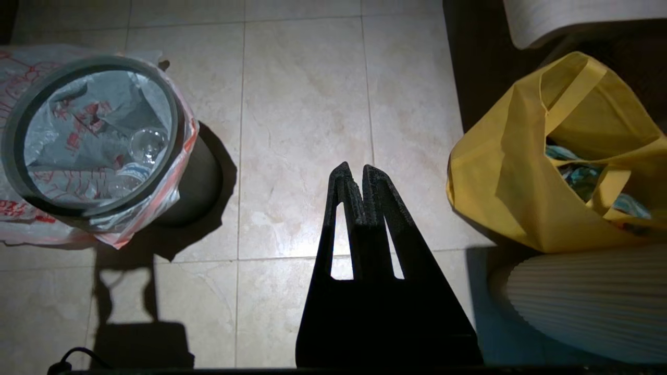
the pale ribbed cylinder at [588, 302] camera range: 40.4 centimetres
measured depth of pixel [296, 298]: 70.1 centimetres
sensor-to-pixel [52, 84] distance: 51.6 centimetres
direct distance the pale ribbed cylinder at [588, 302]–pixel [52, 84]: 81.0 centimetres
